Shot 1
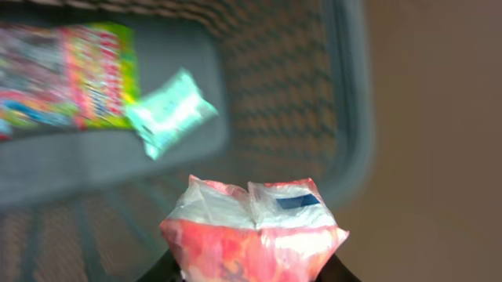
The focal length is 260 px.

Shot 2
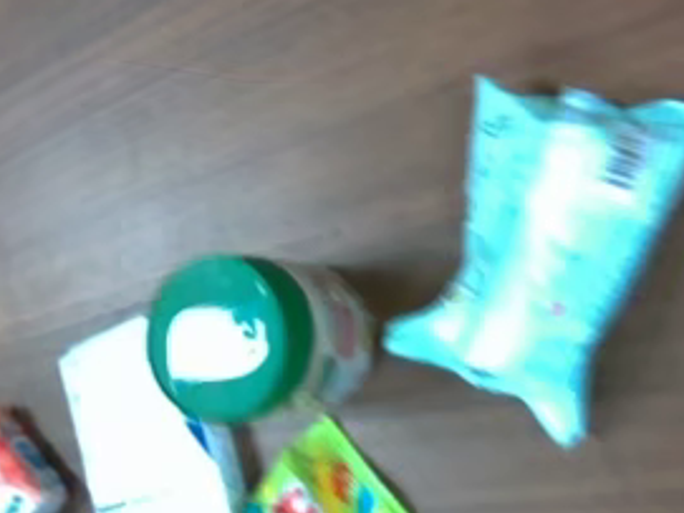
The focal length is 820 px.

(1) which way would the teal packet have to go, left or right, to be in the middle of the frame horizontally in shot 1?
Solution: right
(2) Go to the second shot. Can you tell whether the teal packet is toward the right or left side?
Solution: right
